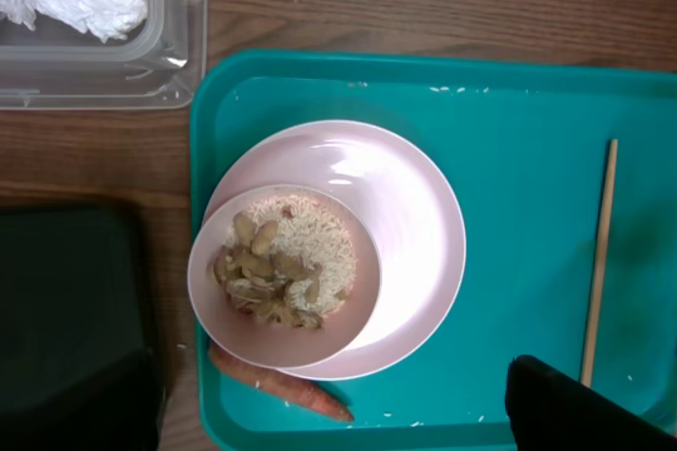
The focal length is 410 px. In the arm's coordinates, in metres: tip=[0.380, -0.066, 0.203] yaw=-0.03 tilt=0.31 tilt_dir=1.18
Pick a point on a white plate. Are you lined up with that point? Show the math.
White plate: at (416, 251)
Going straight down, the gripper lands at: (304, 231)
Offset right in the image ≈ 0.085 m
Offset up in the image ≈ -0.019 m
Image right, in the arm's axes = (cos(yaw), sin(yaw)) = (cos(-0.03), sin(-0.03)) = (1.000, -0.030)
Image up, in the arm's axes = (-sin(yaw), cos(yaw)) = (0.030, 1.000)
Move = offset right × image right + offset up × image up = 0.085 × (1.000, -0.030) + (-0.019) × (0.030, 1.000) = (0.084, -0.022) m
New position = tip + move = (0.380, -0.066) + (0.084, -0.022) = (0.464, -0.088) m
Length of the move = √(0.084² + (-0.022)²) = 0.087 m
Lined up (within 0.02 m)? 0.087 ≥ 0.02, so no
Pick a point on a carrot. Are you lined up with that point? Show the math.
Carrot: at (297, 391)
Going straight down, the gripper lands at: (304, 231)
Offset right in the image ≈ -0.005 m
Offset up in the image ≈ -0.121 m
Image right, in the arm's axes = (cos(yaw), sin(yaw)) = (cos(-0.03), sin(-0.03)) = (1.000, -0.030)
Image up, in the arm's axes = (-sin(yaw), cos(yaw)) = (0.030, 1.000)
Move = offset right × image right + offset up × image up = -0.005 × (1.000, -0.030) + (-0.121) × (0.030, 1.000) = (-0.009, -0.121) m
New position = tip + move = (0.380, -0.066) + (-0.009, -0.121) = (0.371, -0.187) m
Length of the move = √((-0.009)² + (-0.121)²) = 0.121 m
Lined up (within 0.02 m)? 0.121 ≥ 0.02, so no
